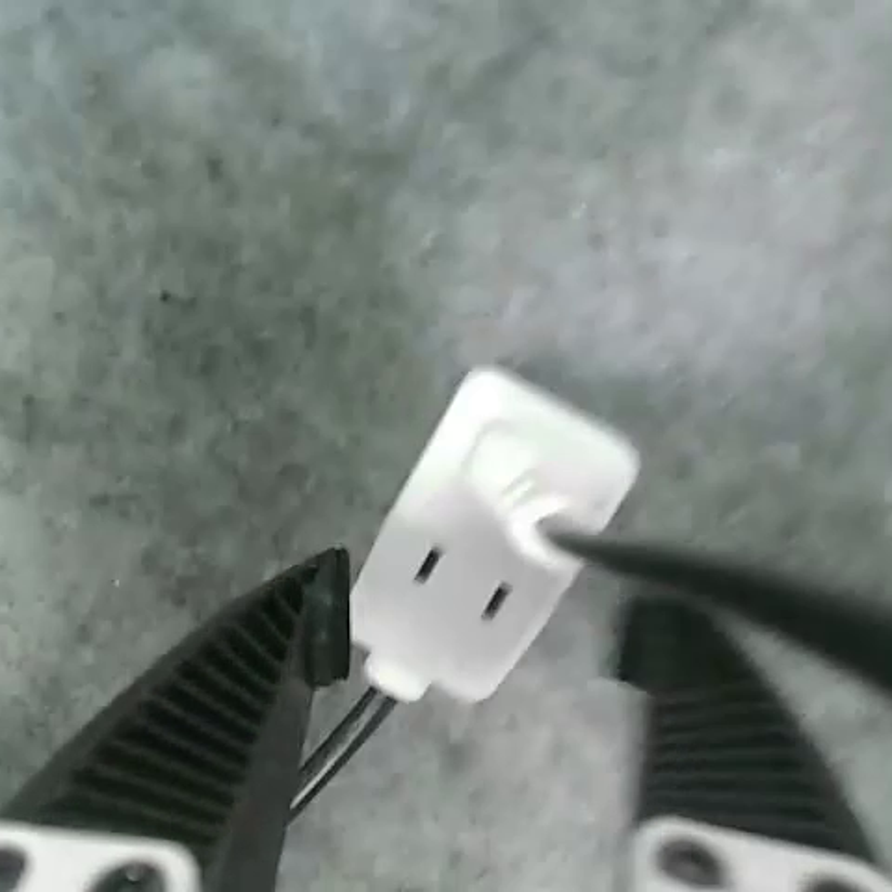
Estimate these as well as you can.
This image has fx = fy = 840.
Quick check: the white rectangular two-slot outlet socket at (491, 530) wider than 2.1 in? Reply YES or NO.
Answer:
NO.
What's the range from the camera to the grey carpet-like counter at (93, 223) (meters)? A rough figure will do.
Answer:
Approx. 0.15 m.
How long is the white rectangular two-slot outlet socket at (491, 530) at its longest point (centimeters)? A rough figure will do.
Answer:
Approx. 6 cm.
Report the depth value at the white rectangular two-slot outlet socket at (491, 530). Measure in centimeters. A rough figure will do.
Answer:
Approx. 14 cm.
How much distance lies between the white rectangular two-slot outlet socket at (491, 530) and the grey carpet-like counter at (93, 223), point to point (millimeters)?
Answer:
Approx. 89 mm.
